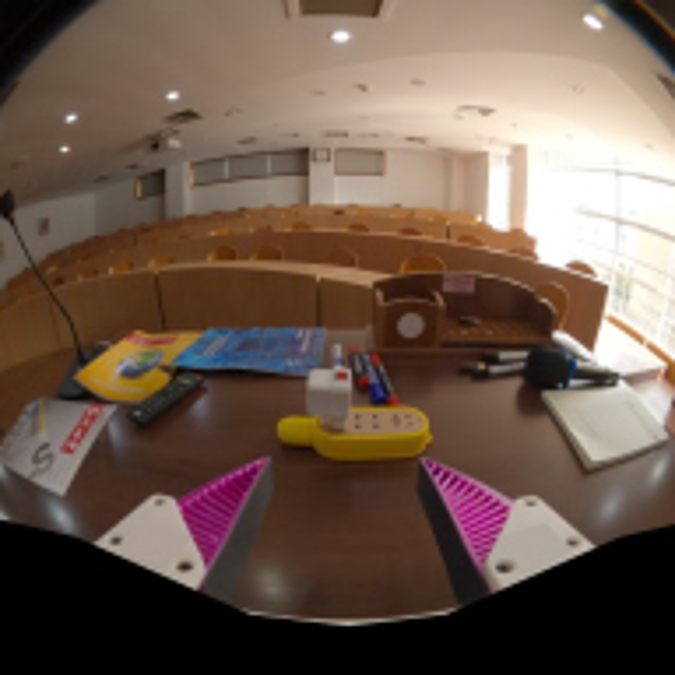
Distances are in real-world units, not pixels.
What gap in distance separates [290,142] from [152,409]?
6.36 metres

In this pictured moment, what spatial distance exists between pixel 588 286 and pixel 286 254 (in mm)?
3068

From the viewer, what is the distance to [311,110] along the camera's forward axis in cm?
317.6

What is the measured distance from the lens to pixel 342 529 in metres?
0.25

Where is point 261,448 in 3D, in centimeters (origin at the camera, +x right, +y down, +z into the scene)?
(-9.5, 13.6, 35.7)

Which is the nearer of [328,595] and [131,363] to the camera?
[328,595]

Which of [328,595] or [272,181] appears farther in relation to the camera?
[272,181]

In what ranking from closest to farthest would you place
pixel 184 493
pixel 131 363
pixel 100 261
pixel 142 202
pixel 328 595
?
pixel 328 595 → pixel 184 493 → pixel 131 363 → pixel 100 261 → pixel 142 202

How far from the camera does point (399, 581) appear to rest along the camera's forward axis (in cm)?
19.5

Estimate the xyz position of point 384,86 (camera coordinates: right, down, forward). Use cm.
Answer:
(44.2, -252.9, 225.8)

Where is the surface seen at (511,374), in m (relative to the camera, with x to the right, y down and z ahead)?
(0.322, 0.067, 0.504)

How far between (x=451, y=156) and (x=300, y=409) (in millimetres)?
7660

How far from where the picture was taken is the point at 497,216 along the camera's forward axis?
5530mm

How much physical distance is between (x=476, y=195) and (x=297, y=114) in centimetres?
448.8

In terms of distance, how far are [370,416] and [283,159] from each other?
24.476ft

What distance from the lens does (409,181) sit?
642.7 centimetres

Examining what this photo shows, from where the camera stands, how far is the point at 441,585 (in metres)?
0.18

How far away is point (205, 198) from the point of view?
21.246ft

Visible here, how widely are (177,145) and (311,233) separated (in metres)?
2.53

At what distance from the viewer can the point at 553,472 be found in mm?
282

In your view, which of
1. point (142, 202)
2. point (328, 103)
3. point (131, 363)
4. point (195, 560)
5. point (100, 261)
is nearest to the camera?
point (195, 560)

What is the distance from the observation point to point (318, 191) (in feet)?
21.39

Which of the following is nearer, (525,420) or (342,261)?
(525,420)
